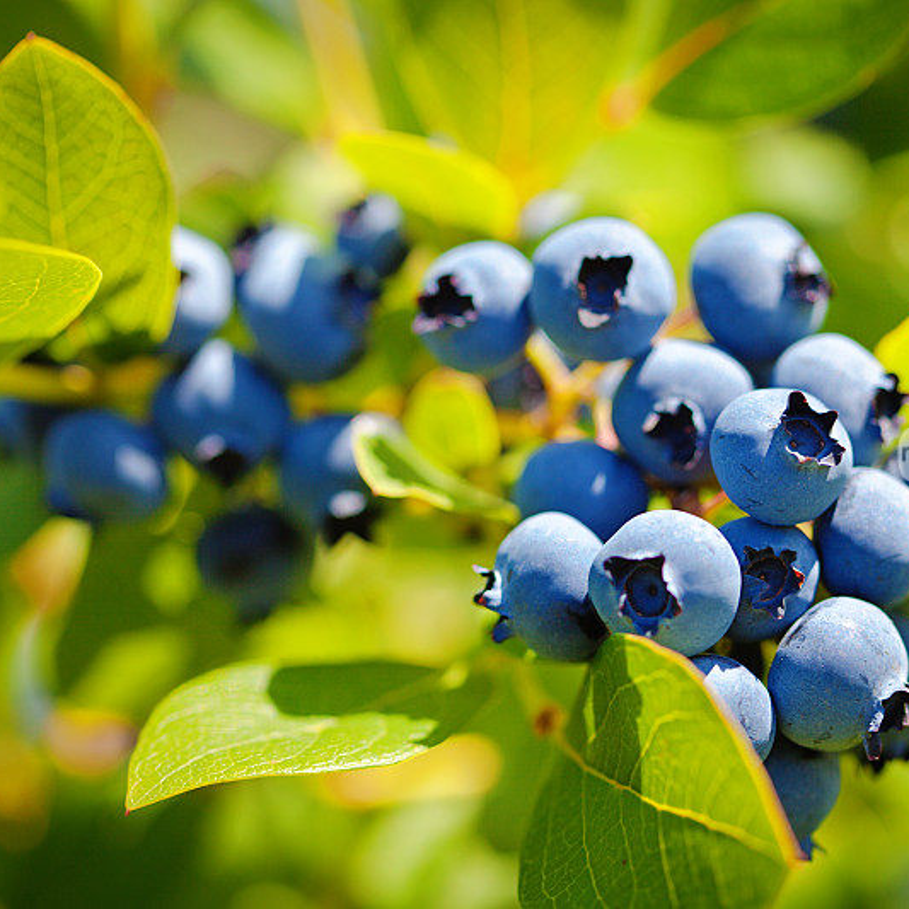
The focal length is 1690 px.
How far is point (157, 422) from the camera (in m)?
0.204
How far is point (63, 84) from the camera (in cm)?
17.4
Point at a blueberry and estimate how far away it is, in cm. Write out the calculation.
Position in the image: (841, 677)
Endpoints: (836, 749), (848, 597)
Span in pixels = √((848 − 836)² + (749 − 597)²) = 152 px
Actual span ≈ 1.5 cm
Depth = focal length × actual span ÷ span in pixels = 1690 × 1.5 ÷ 152 = 16.7 cm
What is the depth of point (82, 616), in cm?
23.9
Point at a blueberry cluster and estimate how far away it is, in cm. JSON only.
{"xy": [737, 439], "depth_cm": 16.4}
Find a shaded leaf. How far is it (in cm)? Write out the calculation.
Position in the image: (294, 723)
Endpoints: (133, 754), (488, 689)
Span in pixels = √((488 − 133)² + (754 − 689)²) = 361 px
Actual span ≈ 3.7 cm
Depth = focal length × actual span ÷ span in pixels = 1690 × 3.7 ÷ 361 = 17.3 cm
